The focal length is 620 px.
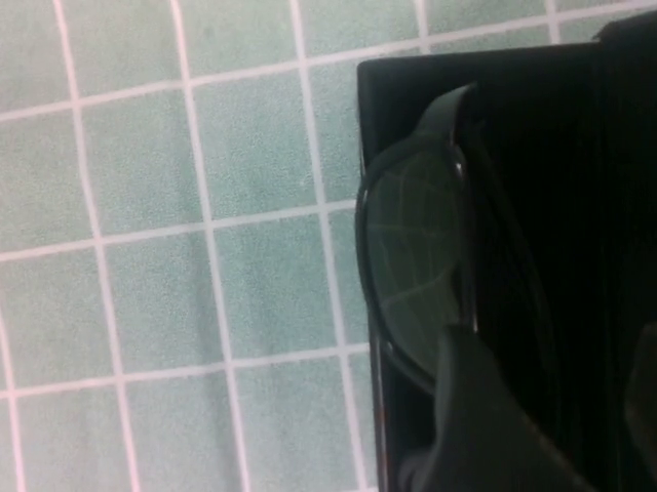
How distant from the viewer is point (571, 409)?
0.183 m

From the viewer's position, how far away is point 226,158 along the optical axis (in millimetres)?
210

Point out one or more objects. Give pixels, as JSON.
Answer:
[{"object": "case wall", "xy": [411, 77]}, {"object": "dark lens", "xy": [411, 247]}]

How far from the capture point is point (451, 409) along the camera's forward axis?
0.070 meters

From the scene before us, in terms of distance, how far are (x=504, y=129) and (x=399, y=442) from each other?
3.75 inches

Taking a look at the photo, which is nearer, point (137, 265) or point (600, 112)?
point (600, 112)

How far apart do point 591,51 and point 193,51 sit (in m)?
0.124

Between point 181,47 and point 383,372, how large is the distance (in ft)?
0.412

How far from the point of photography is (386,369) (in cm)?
18.6

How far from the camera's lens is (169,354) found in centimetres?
21.6

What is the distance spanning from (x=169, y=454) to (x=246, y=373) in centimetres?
3.9

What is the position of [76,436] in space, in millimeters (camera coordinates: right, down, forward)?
(-88, 62, 221)

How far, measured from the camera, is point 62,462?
0.222 meters

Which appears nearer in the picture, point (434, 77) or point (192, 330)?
point (434, 77)

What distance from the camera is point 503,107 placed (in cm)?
17.6

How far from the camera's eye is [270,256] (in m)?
0.210

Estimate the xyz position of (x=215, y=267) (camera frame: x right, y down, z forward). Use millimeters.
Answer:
(-38, 3, 212)
